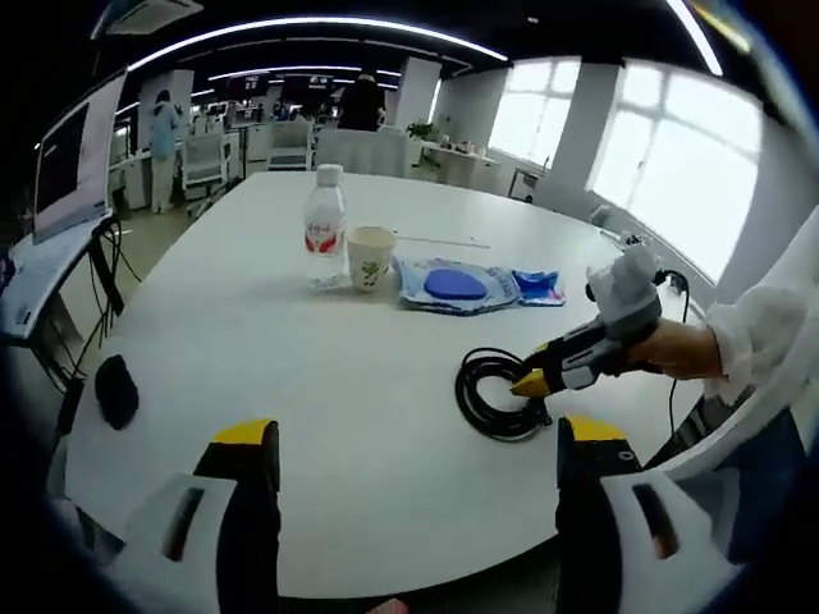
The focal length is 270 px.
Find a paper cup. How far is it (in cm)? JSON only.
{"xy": [370, 256], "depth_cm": 35.3}
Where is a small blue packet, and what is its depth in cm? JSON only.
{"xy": [536, 285], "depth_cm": 49.9}
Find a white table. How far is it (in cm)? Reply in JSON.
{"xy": [320, 384], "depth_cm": 26.0}
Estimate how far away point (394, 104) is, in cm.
471.9
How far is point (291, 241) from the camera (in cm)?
47.3
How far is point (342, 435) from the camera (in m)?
0.223
